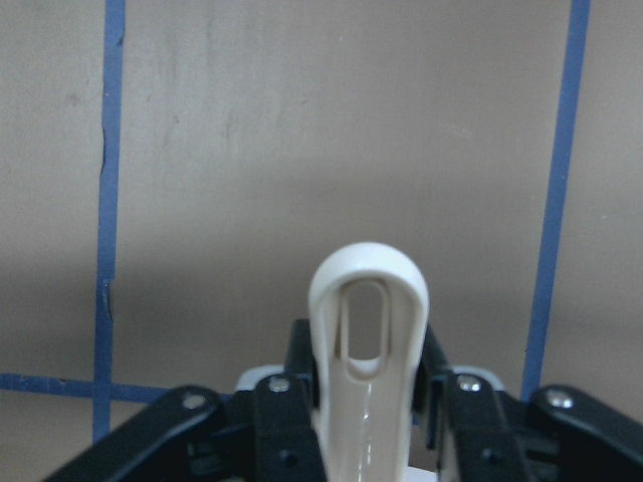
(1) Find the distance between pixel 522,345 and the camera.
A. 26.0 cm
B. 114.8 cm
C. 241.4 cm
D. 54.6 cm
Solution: A
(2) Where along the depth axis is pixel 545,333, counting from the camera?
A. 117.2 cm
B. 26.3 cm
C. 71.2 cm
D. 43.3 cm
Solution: B
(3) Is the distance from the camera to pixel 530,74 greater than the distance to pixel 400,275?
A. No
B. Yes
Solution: B
